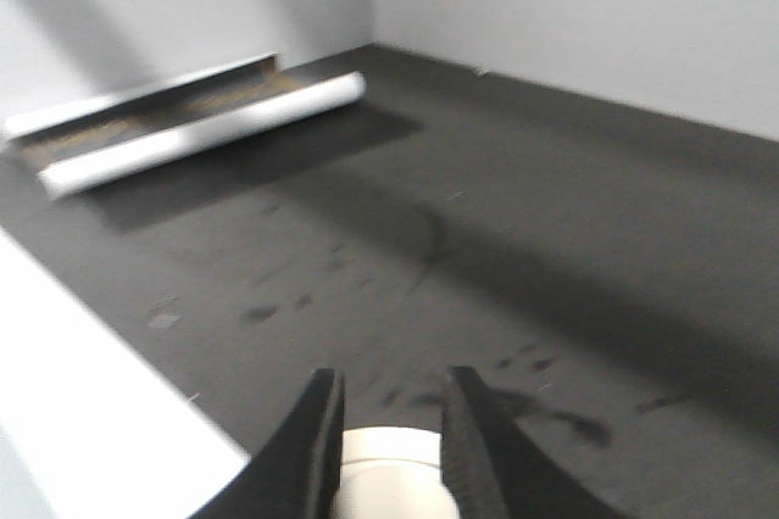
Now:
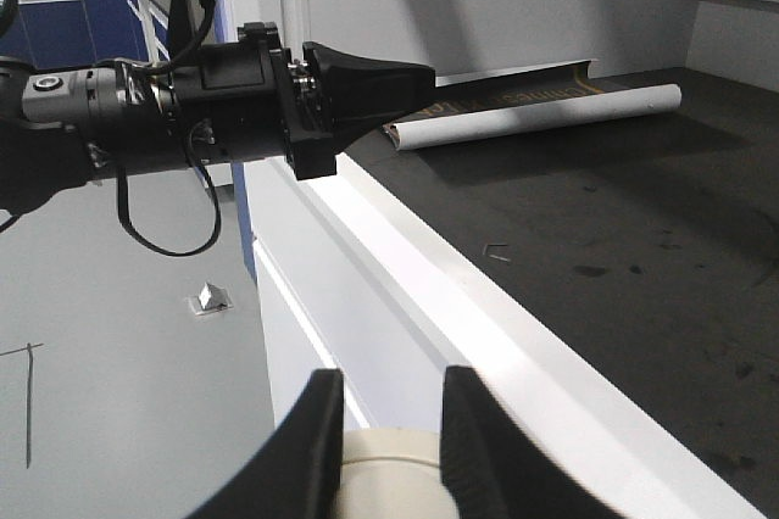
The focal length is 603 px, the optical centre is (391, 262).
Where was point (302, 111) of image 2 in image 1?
out of view
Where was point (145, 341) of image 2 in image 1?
out of view
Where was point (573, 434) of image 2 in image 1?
out of view
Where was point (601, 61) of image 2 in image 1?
[289, 49]
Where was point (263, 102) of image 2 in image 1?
out of view
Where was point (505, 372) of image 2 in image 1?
[145, 480]
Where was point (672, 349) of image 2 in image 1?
hidden
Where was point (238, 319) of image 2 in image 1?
out of view
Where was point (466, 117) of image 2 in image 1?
[135, 143]
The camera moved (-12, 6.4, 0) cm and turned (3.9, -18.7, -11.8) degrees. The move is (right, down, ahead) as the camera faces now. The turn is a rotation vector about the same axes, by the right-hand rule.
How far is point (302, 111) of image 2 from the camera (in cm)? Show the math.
Match in image 1: out of view, so can't triangulate
Estimated depth: about 30.3 cm
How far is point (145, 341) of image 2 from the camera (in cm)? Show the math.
Match in image 1: out of view, so can't triangulate
Estimated depth: about 178.9 cm
